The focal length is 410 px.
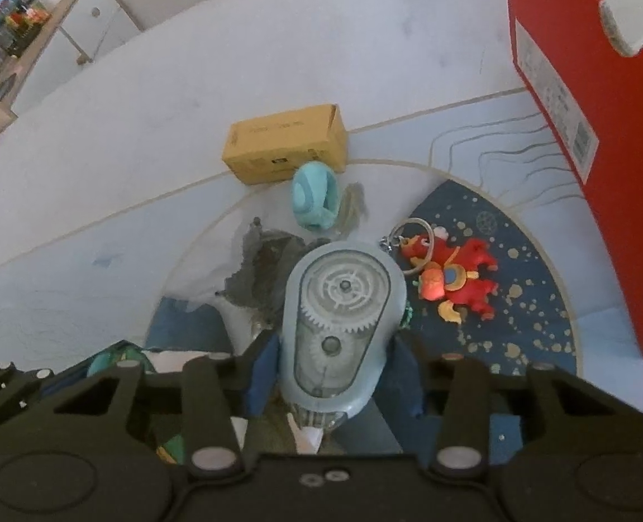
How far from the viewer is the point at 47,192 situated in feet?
1.27

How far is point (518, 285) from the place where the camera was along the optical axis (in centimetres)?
18.8

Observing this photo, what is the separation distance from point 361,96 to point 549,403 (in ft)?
0.82

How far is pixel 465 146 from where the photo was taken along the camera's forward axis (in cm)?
22.9

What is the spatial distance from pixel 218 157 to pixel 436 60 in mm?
176

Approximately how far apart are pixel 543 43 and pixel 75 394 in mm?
241

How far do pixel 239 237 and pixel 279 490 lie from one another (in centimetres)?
21.7

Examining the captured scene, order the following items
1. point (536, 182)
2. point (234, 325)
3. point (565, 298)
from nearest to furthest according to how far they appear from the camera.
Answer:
point (565, 298) → point (536, 182) → point (234, 325)

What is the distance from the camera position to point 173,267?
0.27 metres

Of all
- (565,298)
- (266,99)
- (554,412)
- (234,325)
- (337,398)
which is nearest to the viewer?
(554,412)

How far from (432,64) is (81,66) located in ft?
2.90

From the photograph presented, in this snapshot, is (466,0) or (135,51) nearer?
(466,0)

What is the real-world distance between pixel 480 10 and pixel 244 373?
32.2 centimetres

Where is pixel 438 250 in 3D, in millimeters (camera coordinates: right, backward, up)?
(57, -197, 5)

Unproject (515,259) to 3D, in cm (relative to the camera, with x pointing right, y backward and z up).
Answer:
(9.7, -19.3, 0.0)

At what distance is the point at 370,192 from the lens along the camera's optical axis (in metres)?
0.24

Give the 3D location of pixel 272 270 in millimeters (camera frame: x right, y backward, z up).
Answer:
(-25, -209, -5)

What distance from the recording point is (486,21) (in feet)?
0.87

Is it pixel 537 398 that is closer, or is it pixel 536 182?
pixel 537 398

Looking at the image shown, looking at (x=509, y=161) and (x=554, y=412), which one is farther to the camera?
(x=509, y=161)

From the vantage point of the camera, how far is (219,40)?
0.38 metres

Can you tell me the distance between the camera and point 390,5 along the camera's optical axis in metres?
0.31

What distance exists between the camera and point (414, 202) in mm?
226
